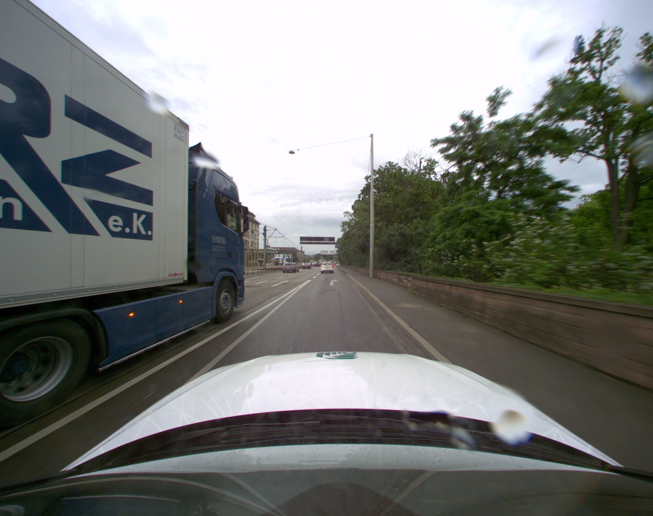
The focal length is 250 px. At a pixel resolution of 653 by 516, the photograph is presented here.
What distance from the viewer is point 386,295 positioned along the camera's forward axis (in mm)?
9603

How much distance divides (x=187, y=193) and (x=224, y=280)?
2264 millimetres

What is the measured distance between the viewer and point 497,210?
8.82m

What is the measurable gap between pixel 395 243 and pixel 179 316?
1595 centimetres

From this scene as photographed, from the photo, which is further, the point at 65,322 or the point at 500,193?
the point at 500,193

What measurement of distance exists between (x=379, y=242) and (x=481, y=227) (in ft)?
35.2

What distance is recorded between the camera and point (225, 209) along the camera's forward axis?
6.38 meters

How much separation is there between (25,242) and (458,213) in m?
11.1

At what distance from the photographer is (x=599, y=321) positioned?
305 centimetres

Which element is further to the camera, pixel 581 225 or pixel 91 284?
pixel 581 225

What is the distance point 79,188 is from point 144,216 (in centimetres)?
88

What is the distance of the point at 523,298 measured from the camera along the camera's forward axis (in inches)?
170

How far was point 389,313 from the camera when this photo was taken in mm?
6602

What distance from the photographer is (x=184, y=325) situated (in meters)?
4.75

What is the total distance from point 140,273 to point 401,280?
11.8 meters

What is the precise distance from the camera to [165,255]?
430 centimetres

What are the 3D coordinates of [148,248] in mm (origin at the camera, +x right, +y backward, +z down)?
(-2651, -3797, -142)

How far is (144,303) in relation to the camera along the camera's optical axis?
375cm

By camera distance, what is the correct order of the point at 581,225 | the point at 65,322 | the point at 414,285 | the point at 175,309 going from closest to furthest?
the point at 65,322 < the point at 175,309 < the point at 414,285 < the point at 581,225

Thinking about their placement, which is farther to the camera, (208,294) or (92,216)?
(208,294)

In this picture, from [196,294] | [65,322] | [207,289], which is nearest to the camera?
[65,322]

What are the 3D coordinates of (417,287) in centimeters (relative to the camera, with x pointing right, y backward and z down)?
(361, -971, 114)

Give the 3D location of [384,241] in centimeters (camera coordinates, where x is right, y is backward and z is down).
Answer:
(449, -1891, -128)
